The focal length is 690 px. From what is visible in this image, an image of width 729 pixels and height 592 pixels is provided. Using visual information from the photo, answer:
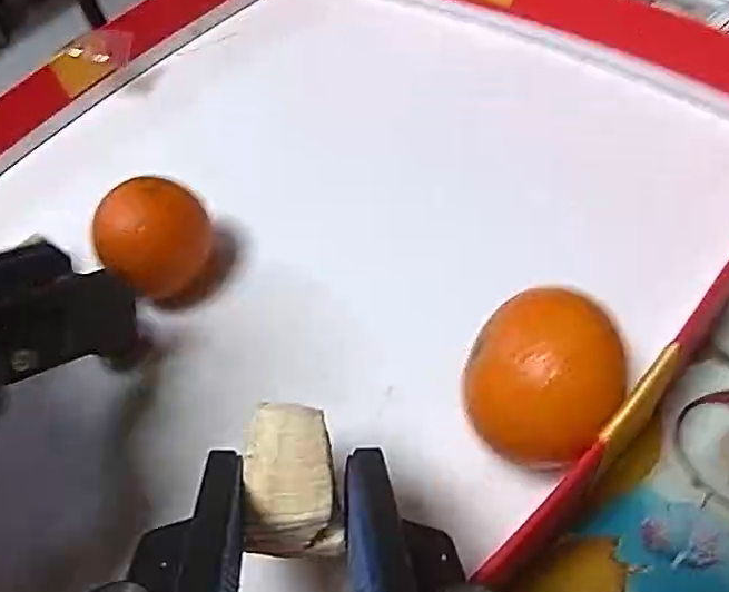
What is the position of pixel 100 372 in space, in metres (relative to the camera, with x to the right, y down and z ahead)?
(-0.071, 0.021, 0.176)

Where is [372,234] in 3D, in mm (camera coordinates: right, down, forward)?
(2, -17, 189)

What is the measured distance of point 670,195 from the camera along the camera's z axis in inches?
6.92

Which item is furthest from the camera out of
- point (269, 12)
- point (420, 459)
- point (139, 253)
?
point (269, 12)

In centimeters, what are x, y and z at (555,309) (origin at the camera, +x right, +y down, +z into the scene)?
(3.5, 0.2, 12.3)

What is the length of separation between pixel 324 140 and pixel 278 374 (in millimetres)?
91

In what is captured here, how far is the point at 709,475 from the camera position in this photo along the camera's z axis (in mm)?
129

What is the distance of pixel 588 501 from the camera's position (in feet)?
0.424

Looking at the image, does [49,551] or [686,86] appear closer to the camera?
[49,551]

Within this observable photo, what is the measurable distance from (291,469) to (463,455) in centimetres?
4.5

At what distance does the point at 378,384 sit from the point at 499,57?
139mm

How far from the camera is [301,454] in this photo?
112mm

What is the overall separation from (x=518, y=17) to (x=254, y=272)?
14.1 centimetres

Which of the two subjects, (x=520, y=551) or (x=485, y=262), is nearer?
(x=520, y=551)

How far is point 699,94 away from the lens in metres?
0.196

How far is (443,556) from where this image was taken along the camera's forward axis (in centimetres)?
9.1

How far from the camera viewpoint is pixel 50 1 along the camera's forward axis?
325.7 centimetres

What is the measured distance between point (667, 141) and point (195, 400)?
154 mm

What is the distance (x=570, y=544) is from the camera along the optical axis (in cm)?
12.8

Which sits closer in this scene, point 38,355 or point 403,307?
point 38,355

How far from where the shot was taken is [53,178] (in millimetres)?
247

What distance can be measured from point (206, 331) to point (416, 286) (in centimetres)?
5.6

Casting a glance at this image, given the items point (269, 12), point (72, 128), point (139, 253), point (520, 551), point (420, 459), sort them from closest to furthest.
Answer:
point (520, 551)
point (420, 459)
point (139, 253)
point (72, 128)
point (269, 12)
